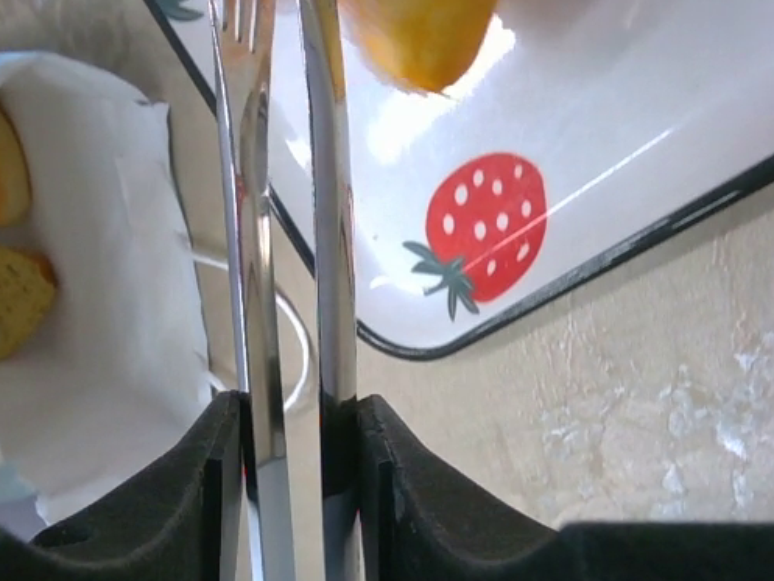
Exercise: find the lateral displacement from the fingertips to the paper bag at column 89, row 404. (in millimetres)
left by 154
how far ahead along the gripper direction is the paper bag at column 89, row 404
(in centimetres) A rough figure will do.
18
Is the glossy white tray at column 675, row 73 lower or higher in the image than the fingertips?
Higher.
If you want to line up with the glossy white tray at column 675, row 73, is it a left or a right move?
right
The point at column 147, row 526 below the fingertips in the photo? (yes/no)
Yes.
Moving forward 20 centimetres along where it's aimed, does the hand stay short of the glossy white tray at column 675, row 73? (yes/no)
No.
